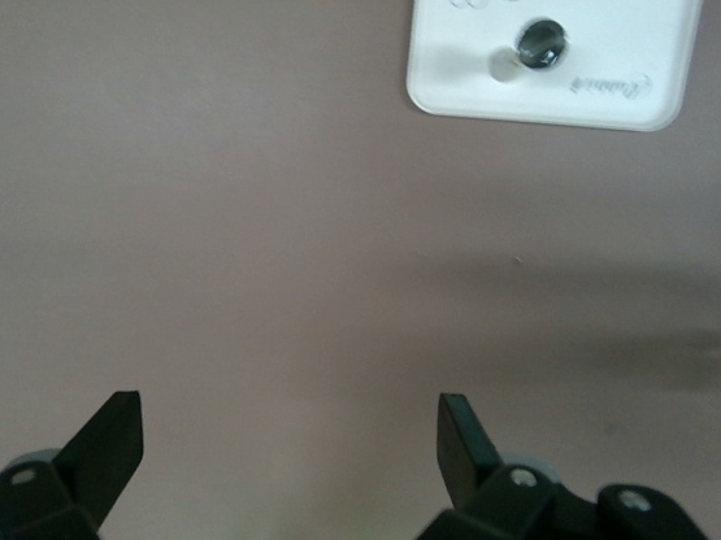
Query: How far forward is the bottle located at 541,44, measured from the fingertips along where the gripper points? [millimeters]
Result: It's 322mm.
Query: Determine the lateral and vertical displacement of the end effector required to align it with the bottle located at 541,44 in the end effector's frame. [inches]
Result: You'd move 8.5in to the right and 8.3in up.
